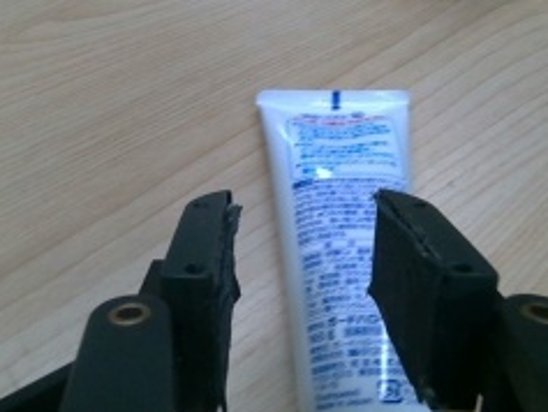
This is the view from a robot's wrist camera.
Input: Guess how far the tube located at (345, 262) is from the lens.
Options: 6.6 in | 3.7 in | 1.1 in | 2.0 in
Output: 6.6 in
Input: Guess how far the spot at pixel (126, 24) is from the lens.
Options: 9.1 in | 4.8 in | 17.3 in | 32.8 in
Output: 9.1 in
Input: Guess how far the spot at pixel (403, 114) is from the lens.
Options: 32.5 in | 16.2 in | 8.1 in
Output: 8.1 in
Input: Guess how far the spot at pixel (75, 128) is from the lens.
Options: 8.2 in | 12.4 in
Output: 8.2 in
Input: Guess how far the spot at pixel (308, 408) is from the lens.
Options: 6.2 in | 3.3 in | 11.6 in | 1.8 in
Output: 6.2 in
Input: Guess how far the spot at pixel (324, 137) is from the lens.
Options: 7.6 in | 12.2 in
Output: 7.6 in
